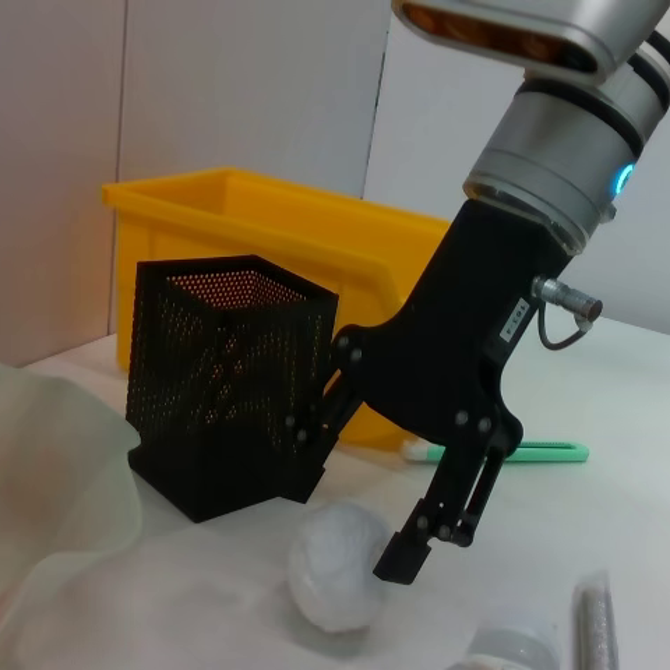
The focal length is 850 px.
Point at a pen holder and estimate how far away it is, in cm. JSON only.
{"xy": [229, 359], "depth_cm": 38.4}
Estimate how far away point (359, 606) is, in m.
0.336
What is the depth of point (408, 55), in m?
0.891
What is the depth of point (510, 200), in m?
0.315
